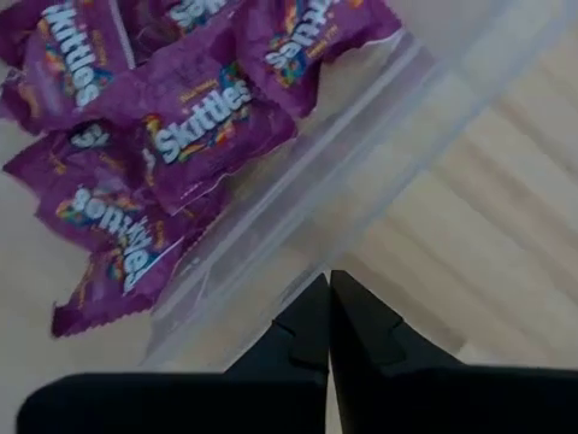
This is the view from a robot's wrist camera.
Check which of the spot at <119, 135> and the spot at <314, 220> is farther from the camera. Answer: the spot at <314, 220>
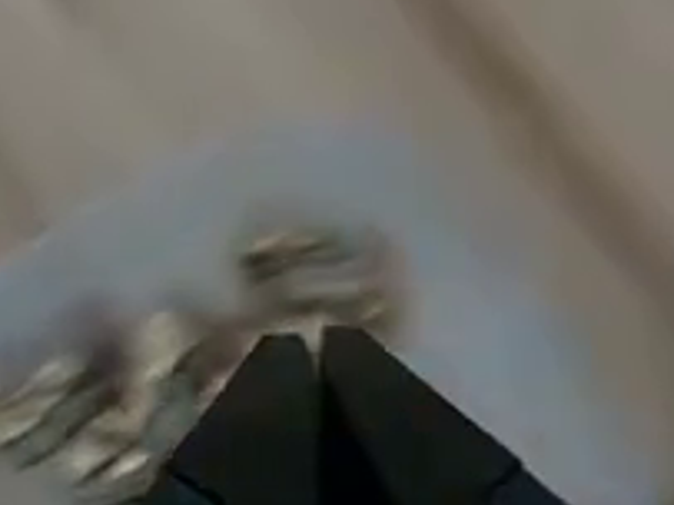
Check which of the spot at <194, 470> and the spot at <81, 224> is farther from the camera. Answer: the spot at <81, 224>
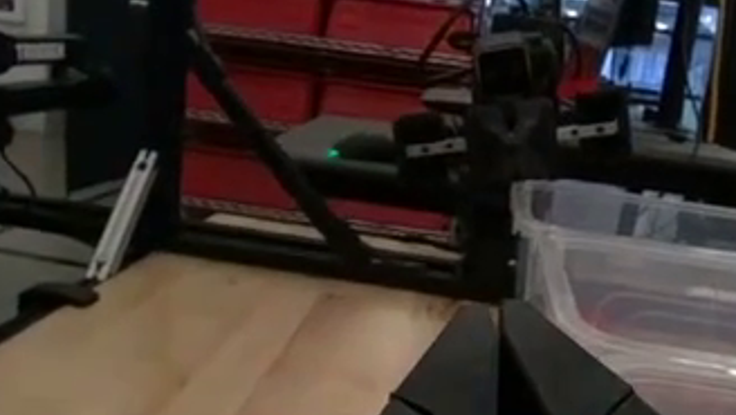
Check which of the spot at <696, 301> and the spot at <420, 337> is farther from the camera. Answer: the spot at <420, 337>
